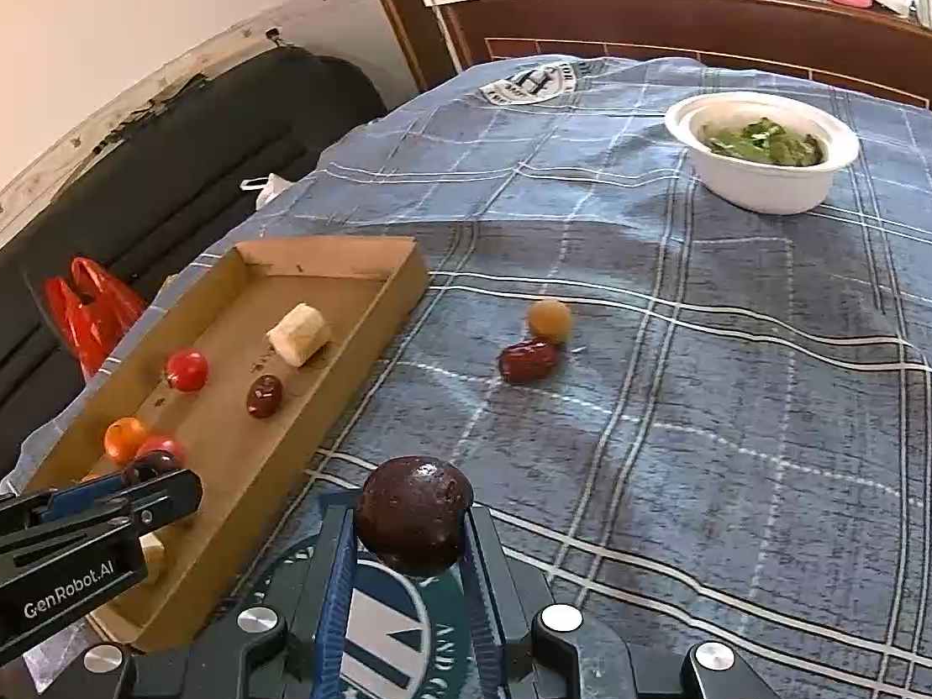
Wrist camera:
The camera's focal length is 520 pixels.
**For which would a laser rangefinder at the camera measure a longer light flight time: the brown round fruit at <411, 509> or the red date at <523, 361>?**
the red date

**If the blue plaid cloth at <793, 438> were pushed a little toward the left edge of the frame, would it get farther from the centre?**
no

